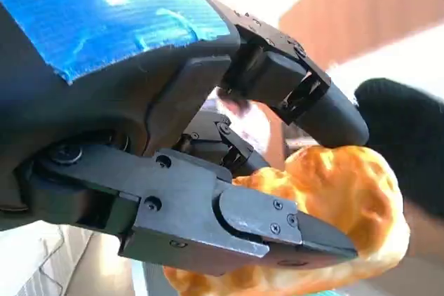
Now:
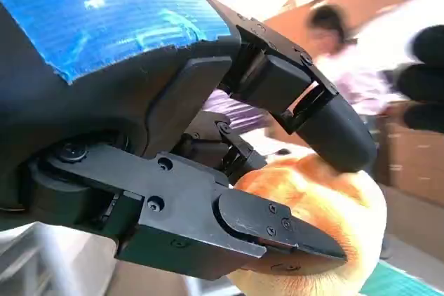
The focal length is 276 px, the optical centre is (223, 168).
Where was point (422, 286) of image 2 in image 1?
out of view
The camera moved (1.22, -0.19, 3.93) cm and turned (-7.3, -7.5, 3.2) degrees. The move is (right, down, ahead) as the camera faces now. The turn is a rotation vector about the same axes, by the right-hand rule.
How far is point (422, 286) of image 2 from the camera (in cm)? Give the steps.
In image 1: out of view, so can't triangulate
Estimated depth ≈ 39.3 cm
